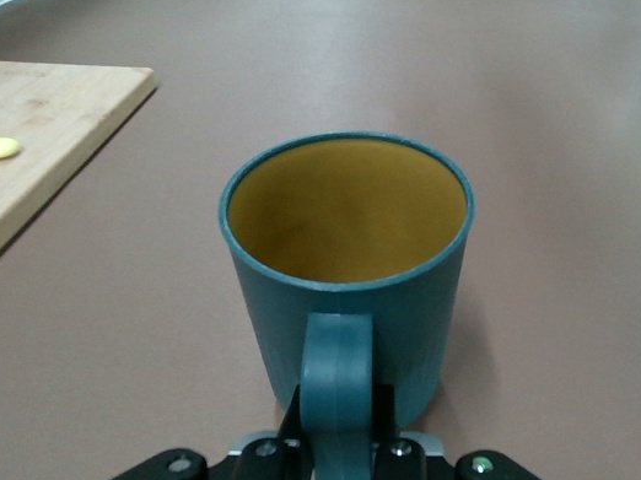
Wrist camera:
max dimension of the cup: 4.5 in.
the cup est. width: 2.8 in.
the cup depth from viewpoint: 7.9 in.
